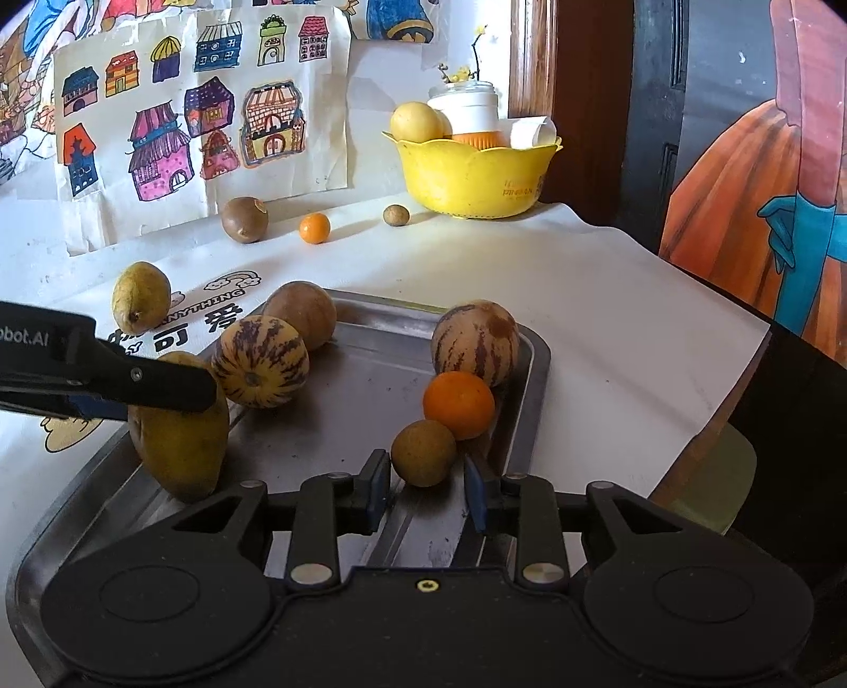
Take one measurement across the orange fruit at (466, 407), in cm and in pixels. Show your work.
Physical size ≈ 3.4 cm
Edge pixels: (430, 382), (490, 424)
Size in pixels = √((490 - 430)² + (424 - 382)²) = 73 px
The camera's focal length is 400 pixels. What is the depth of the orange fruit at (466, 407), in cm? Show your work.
Distance from the camera = focal length · physical size / size in pixels = 400 · 3.4 / 73 = 18.6 cm
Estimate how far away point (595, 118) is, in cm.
48.6
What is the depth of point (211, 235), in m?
0.41
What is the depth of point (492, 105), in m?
0.38
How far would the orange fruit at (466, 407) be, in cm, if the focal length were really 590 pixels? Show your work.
Distance from the camera = focal length · physical size / size in pixels = 590 · 3.4 / 73 = 27.5 cm
